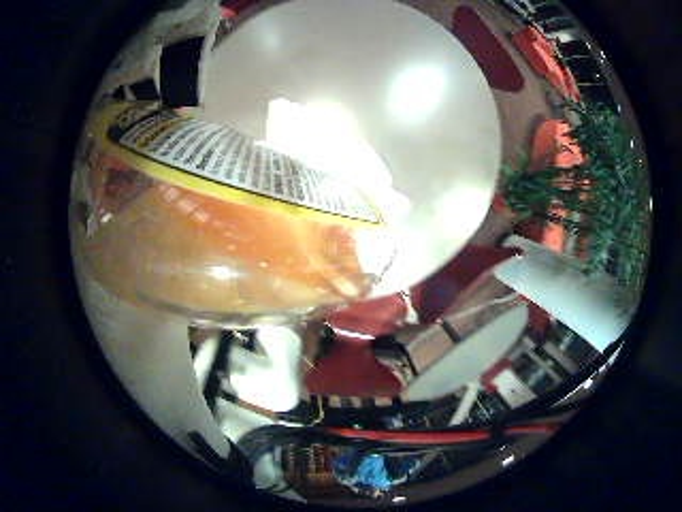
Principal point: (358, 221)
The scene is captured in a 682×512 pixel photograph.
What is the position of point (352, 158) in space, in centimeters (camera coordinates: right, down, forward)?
(-1.3, -10.0, 28.1)

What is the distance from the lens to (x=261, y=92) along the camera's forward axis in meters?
0.263

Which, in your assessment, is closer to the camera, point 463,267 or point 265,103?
point 265,103

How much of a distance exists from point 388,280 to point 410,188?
0.226 m

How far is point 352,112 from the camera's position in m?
0.300

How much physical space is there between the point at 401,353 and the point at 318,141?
1667mm

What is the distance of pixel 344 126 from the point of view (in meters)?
0.299

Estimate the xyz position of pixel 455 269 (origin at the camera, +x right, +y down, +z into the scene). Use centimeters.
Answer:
(35.8, 20.9, 53.1)

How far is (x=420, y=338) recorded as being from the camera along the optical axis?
150.9cm

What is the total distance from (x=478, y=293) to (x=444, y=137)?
6.490 ft

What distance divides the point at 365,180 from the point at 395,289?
282 mm

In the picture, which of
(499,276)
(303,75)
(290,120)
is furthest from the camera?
(499,276)

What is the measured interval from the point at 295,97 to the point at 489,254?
790 mm

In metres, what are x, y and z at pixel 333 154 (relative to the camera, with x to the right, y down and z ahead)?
(-0.047, -0.105, 0.270)

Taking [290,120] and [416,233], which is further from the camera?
[416,233]

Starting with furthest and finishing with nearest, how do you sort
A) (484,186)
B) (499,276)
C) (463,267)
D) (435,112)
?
(499,276) > (463,267) > (484,186) > (435,112)

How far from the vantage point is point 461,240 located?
1.256 ft

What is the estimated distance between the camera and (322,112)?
0.292 meters

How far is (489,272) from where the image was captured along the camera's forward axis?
420 mm

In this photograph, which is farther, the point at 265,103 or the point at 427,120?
the point at 427,120

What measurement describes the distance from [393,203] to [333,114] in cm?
22.4

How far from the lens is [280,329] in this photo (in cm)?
25.6

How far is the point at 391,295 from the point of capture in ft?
2.588
